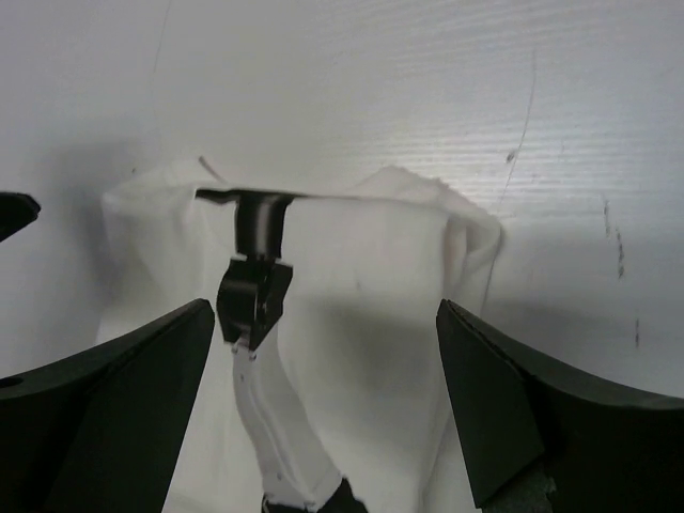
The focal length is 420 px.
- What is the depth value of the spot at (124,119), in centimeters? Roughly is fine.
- It's 31 centimeters away.
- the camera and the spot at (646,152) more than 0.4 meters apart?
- Nope.
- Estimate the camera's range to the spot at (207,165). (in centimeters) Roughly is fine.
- Looks like 28 centimeters.
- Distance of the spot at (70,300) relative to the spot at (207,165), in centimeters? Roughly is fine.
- About 19 centimeters.
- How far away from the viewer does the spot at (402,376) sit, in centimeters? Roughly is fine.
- 21 centimeters, roughly.
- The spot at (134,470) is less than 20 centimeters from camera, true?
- Yep.
